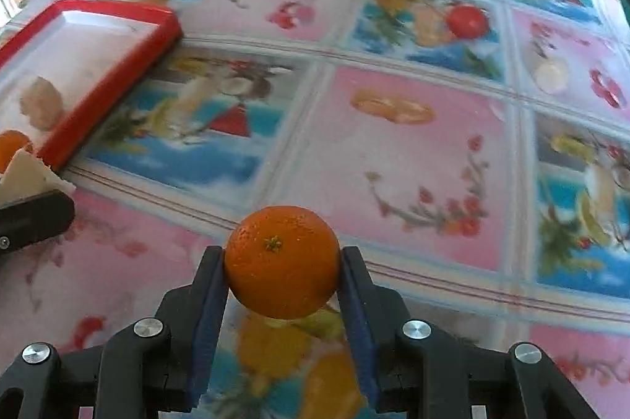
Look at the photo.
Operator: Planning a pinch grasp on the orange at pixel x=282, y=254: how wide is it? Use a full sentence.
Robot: The orange at pixel x=282, y=254 has a width of 3.4 centimetres.
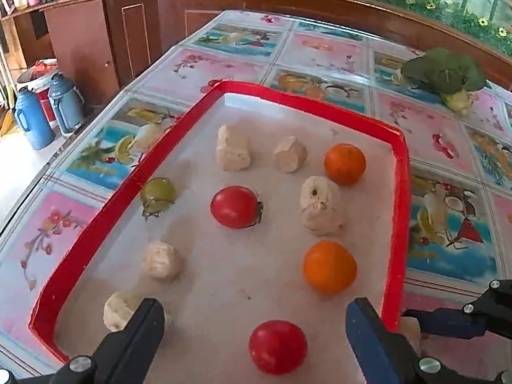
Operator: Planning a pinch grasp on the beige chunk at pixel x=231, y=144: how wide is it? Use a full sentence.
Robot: The beige chunk at pixel x=231, y=144 has a width of 2.7 centimetres.
